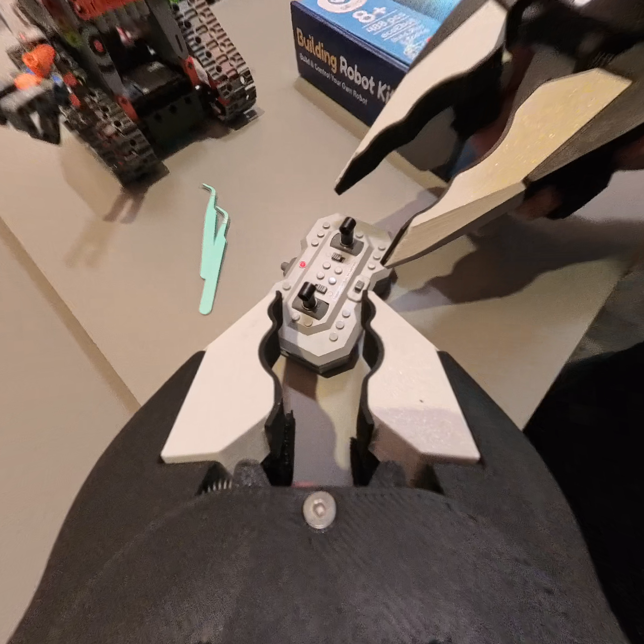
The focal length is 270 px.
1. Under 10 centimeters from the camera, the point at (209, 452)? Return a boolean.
true
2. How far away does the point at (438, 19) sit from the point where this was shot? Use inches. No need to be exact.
Roughly 9 inches from the viewpoint.
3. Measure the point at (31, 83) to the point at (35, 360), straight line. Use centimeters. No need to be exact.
About 18 centimeters.
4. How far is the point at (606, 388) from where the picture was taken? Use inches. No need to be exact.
7 inches, roughly.
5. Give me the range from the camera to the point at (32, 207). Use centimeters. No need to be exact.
25 centimeters, roughly.
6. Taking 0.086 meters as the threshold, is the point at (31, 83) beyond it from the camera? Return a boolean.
true
